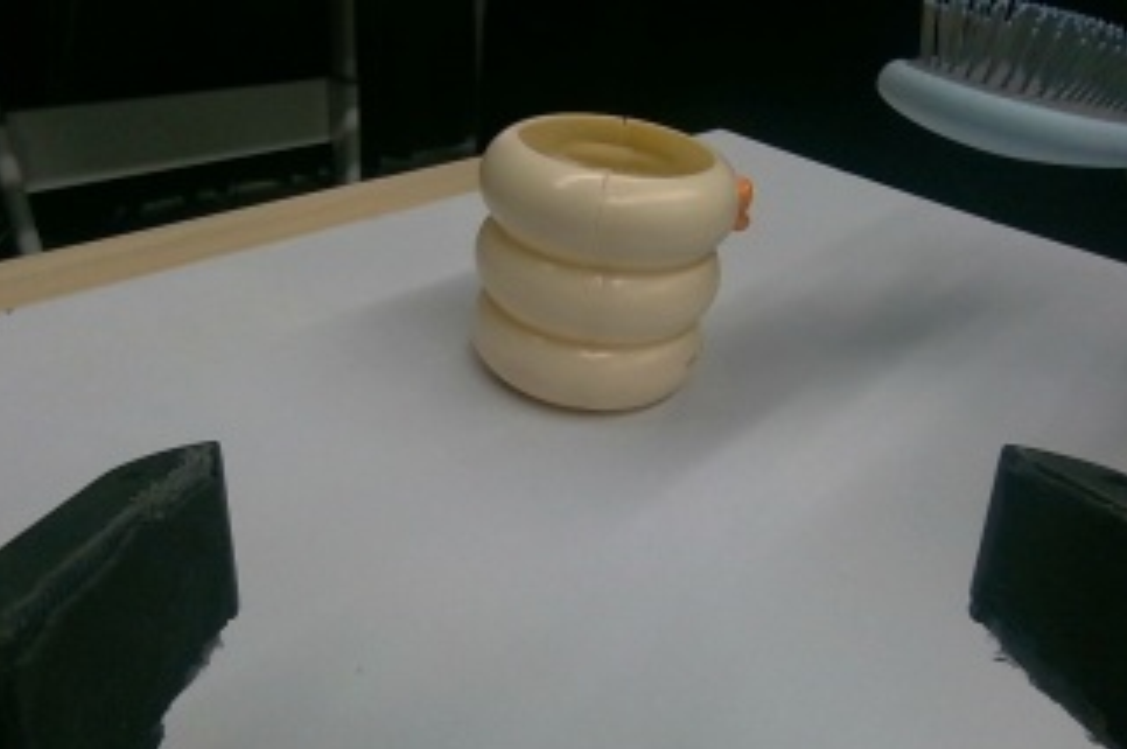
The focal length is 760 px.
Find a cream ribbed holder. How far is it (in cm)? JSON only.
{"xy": [614, 201], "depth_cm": 26.6}
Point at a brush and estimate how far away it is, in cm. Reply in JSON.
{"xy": [1037, 82], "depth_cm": 24.8}
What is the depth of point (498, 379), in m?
0.34
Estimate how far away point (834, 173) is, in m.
0.67
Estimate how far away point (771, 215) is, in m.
0.56
